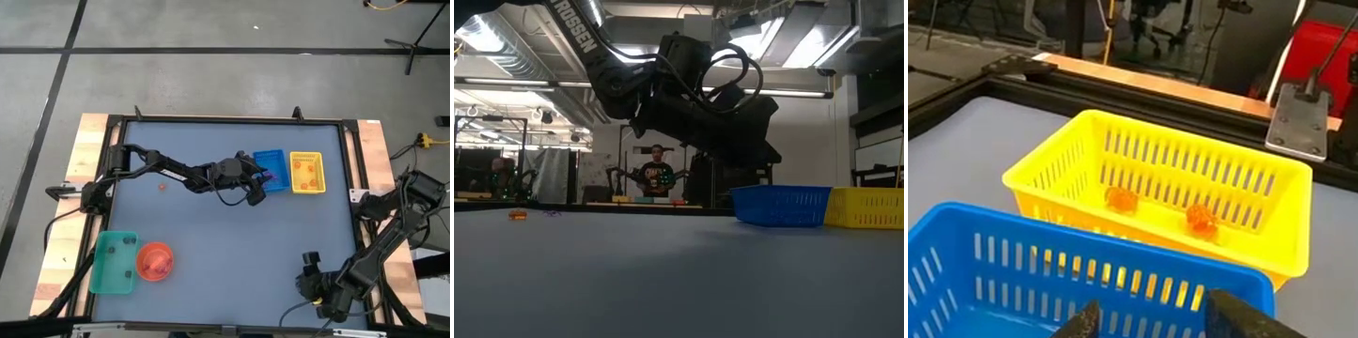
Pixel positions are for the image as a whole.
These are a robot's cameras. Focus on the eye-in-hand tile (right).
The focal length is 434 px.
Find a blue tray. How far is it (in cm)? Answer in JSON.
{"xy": [927, 325], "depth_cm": 19.2}
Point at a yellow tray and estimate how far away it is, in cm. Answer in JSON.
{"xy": [1166, 190], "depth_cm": 30.3}
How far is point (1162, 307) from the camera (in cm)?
19.8
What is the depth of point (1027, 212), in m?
0.23
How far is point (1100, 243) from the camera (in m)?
0.19
